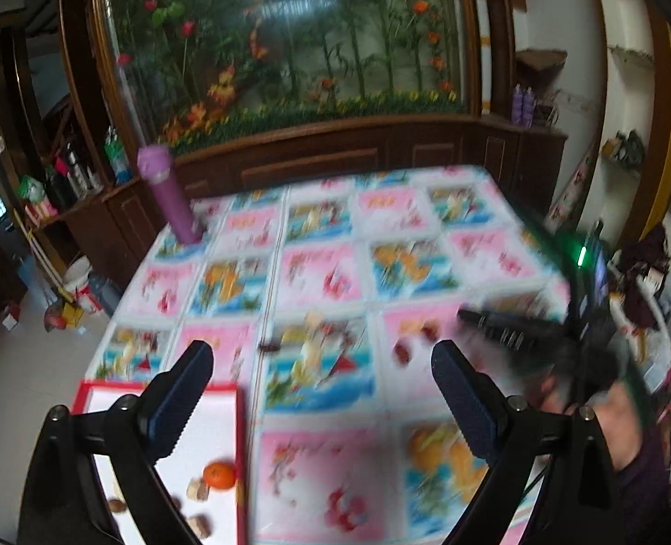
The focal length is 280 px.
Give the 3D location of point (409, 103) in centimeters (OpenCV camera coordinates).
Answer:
(37.1, -81.5, 116.6)

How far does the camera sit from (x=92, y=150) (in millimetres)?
977

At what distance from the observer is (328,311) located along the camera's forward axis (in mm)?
376

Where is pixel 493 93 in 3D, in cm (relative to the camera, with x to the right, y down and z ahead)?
(90.9, -99.7, 117.6)

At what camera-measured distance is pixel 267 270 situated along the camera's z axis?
45.1 cm

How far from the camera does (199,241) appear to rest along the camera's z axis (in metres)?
0.542

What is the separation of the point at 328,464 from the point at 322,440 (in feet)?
0.091

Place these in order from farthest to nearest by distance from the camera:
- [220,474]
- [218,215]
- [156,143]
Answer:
[156,143] > [218,215] > [220,474]

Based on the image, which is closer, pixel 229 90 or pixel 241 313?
pixel 241 313

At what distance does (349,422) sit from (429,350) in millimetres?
126

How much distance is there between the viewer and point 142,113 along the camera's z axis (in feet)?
3.319

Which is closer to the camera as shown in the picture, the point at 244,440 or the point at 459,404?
the point at 459,404

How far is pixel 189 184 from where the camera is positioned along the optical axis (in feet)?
4.004

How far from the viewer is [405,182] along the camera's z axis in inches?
22.93

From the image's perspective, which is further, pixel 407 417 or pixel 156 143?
pixel 156 143

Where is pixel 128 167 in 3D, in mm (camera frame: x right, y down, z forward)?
(-1063, -544, 1097)

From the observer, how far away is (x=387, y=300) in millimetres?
379

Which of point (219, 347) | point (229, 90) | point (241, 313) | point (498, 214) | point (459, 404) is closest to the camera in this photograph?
point (459, 404)

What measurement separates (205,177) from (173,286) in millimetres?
968

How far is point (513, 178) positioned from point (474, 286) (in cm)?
125.1

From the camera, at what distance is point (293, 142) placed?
116.8cm

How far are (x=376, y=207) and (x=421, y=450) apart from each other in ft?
1.426

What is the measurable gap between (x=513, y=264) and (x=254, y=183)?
3.874 ft
